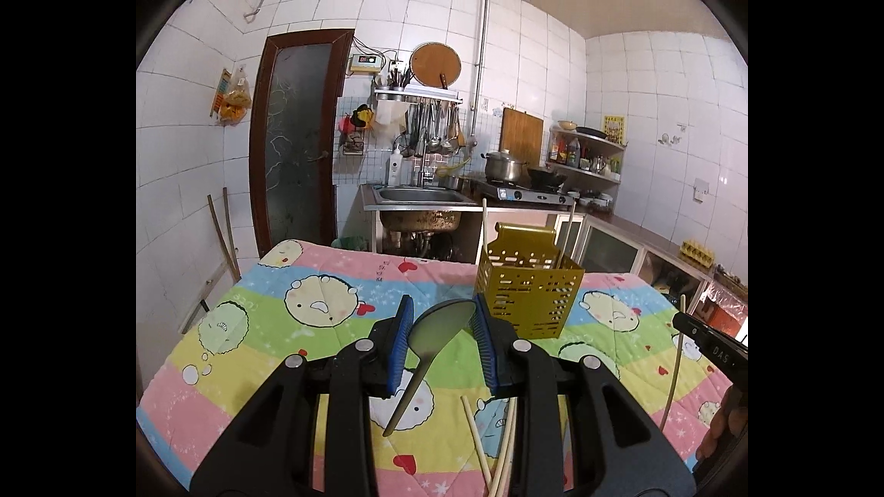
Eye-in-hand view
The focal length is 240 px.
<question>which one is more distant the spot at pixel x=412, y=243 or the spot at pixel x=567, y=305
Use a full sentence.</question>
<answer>Depth comparison of the spot at pixel x=412, y=243 and the spot at pixel x=567, y=305: the farther is the spot at pixel x=412, y=243.</answer>
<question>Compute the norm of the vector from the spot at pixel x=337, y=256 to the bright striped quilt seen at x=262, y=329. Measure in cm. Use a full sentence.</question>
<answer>The distance of the spot at pixel x=337, y=256 from the bright striped quilt seen at x=262, y=329 is about 26.2 cm.</answer>
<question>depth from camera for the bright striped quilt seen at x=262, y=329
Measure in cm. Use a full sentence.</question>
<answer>The bright striped quilt seen at x=262, y=329 has a depth from the camera of 26.3 cm.</answer>
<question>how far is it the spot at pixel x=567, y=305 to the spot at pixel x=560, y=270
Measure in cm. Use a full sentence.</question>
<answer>The distance separating the spot at pixel x=567, y=305 and the spot at pixel x=560, y=270 is roughly 7.1 cm.</answer>
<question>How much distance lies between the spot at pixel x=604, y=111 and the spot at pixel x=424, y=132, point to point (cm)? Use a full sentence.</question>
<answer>The Euclidean distance from the spot at pixel x=604, y=111 to the spot at pixel x=424, y=132 measures 183.4 cm.</answer>
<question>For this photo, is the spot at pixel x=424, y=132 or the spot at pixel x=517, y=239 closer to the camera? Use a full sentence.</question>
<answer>Checking the spot at pixel x=424, y=132 against the spot at pixel x=517, y=239, the one with less depth is the spot at pixel x=517, y=239.</answer>
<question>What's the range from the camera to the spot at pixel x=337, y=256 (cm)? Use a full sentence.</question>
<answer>The camera sees the spot at pixel x=337, y=256 at a depth of 50.4 cm.</answer>
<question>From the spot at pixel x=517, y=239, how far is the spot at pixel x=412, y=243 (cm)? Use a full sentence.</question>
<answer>The distance from the spot at pixel x=517, y=239 to the spot at pixel x=412, y=243 is 128.5 cm.</answer>
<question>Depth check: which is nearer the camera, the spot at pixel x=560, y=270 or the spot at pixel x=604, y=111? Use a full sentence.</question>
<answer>Comparing how far the spot at pixel x=560, y=270 and the spot at pixel x=604, y=111 are from the camera, the nearer is the spot at pixel x=560, y=270.</answer>
